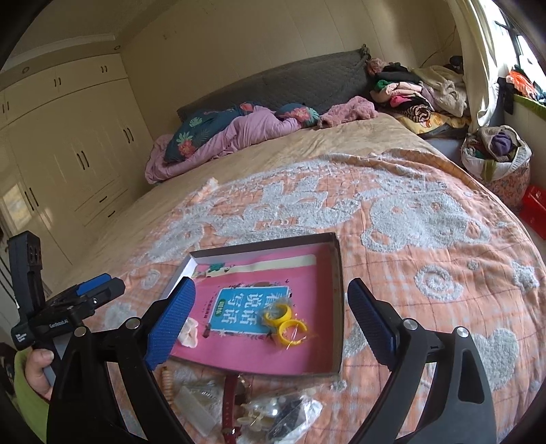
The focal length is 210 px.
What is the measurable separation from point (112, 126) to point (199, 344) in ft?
9.319

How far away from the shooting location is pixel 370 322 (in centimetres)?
7.9

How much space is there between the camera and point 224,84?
1.916 metres

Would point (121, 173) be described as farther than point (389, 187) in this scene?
Yes

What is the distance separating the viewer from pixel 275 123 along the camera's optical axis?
138.4 cm

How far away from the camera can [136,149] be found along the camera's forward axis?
2.266m

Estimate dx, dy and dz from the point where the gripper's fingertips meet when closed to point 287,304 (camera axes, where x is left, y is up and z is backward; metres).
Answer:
(-0.021, -0.075, -0.147)

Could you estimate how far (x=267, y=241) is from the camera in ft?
1.222

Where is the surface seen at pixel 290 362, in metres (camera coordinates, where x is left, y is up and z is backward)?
(-0.023, -0.166, -0.211)

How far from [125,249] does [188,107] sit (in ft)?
6.635

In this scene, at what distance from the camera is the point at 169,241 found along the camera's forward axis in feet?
1.927

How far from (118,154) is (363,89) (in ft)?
9.172

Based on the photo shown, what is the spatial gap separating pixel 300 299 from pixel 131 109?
319.8 cm

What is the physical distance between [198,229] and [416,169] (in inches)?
25.50

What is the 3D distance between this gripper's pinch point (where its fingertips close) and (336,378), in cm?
16.0

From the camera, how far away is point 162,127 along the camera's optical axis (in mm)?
2368

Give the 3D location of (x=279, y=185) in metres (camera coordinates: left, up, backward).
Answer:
(-0.026, 0.121, -0.653)

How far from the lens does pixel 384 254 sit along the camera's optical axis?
0.966ft

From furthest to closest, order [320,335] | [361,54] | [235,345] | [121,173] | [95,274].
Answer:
[121,173] > [361,54] > [95,274] > [235,345] > [320,335]

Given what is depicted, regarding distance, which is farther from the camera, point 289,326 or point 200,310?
point 200,310

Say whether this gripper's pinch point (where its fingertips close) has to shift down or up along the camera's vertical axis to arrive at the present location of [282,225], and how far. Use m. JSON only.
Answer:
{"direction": "up", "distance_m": 0.034}

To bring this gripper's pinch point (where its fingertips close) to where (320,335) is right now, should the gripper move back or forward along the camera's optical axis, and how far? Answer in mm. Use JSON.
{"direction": "forward", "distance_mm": 100}

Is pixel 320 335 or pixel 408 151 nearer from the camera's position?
pixel 320 335

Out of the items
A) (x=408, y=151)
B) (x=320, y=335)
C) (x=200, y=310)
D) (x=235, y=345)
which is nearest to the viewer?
(x=320, y=335)

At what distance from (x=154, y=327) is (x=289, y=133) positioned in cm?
149.8

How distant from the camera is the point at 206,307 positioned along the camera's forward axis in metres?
0.325

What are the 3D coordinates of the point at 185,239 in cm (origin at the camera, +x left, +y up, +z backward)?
(24.2, -4.3, -55.3)
